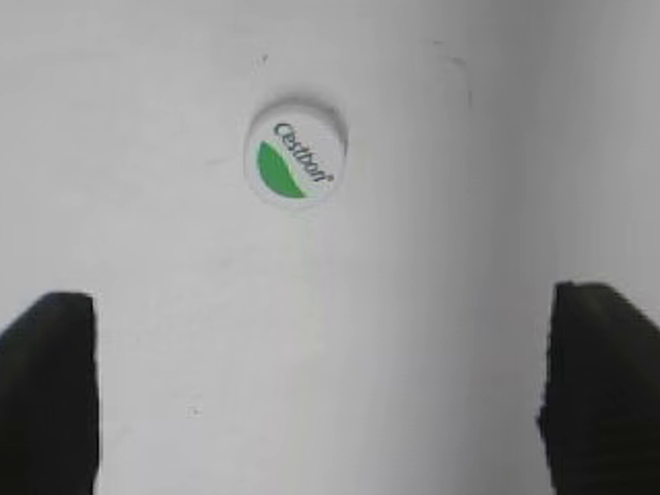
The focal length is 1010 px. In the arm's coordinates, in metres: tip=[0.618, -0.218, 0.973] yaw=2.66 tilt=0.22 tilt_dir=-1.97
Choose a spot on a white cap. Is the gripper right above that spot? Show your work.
White cap: pixel (295, 143)
Spot straight below the gripper: (328, 116)
Offset right in the picture: about -0.010 m
Offset up in the picture: about -0.007 m
Picture right, in the arm's axes = (cos(yaw), sin(yaw)) = (cos(2.66), sin(2.66)) = (-0.886, 0.463)
Picture up, in the arm's axes = (-sin(yaw), cos(yaw)) = (-0.463, -0.886)
Move = offset right * picture right + offset up * picture up = -0.010 * (-0.886, 0.463) + (-0.007) * (-0.463, -0.886) = (0.012, 0.002) m
New position = tip + move = (0.618, -0.218) + (0.012, 0.002) = (0.630, -0.216) m
Length of the move = sqrt(0.012^2 + 0.002^2) = 0.012 m
Lined up (within 0.02 m)? 0.012 < 0.02, so yes
